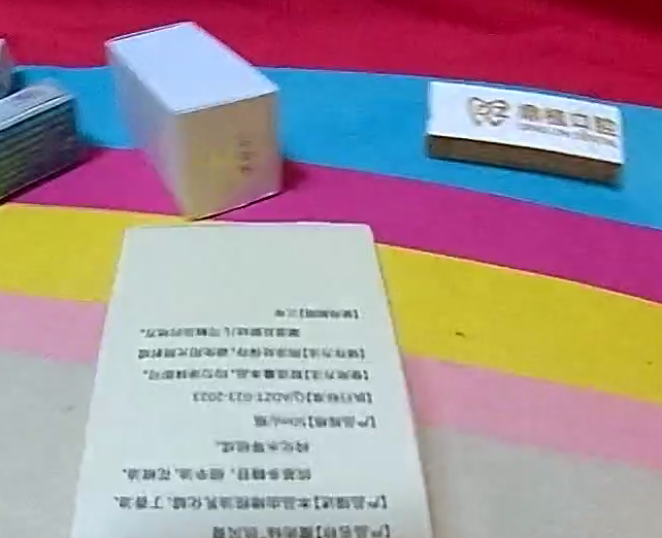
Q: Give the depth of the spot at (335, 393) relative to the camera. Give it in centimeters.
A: About 9.2 cm
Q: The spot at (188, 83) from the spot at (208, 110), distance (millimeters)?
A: About 18 mm
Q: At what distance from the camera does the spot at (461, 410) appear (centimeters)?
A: About 15.5 cm
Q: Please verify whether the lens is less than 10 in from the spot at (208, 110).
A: Yes
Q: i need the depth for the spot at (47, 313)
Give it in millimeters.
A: About 172 mm
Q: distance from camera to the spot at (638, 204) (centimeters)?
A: About 22.8 cm
